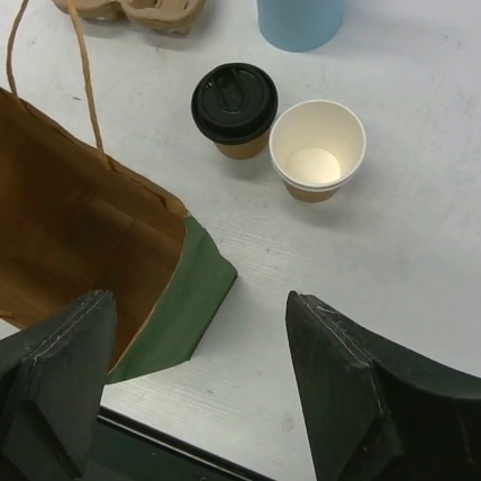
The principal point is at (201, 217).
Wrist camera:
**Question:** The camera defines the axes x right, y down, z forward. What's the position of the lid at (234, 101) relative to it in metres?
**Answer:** (0.033, -0.115, 0.440)

